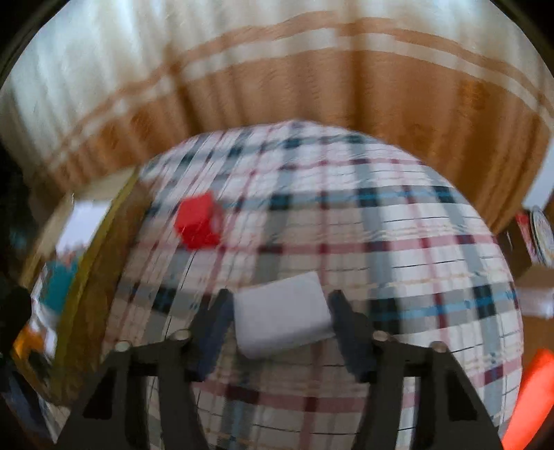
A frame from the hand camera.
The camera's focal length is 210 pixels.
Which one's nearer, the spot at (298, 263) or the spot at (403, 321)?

spot at (403, 321)

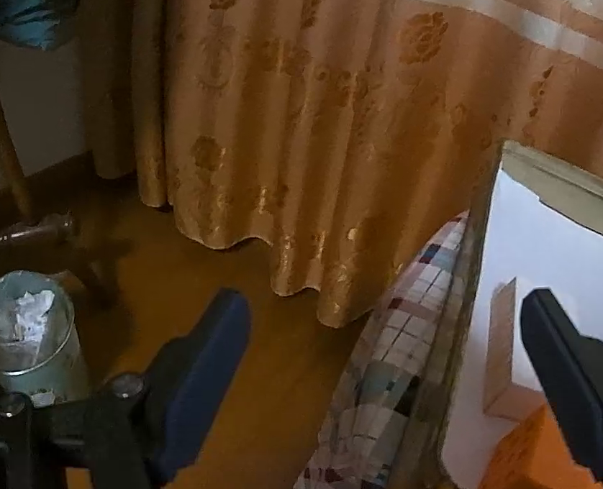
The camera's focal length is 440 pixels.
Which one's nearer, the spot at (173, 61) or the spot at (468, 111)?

spot at (468, 111)

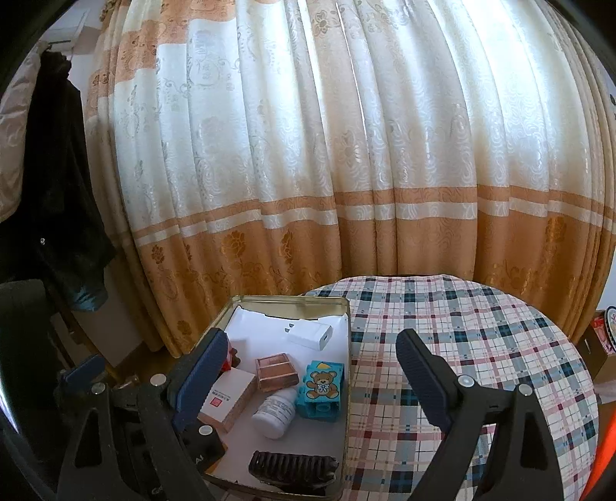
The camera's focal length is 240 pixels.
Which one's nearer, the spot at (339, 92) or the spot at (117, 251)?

spot at (339, 92)

